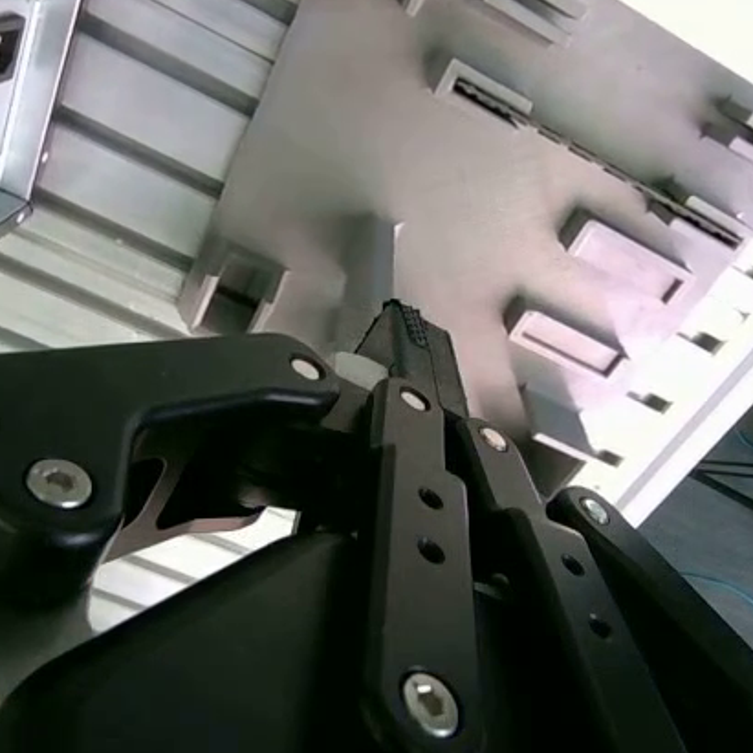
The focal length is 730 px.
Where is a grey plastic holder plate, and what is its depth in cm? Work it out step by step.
Position in the image: (418, 125)
Opposite edges: (268, 86), (716, 274)
Size in the image = √((716 − 268)² + (274 − 86)²) = 486 px
True size ≈ 21.5 cm
Distance = focal length × true size / size in the image = 730 × 21.5 / 486 = 32.3 cm
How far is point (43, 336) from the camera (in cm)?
36.7
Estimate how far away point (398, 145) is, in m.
0.305
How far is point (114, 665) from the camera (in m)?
0.063
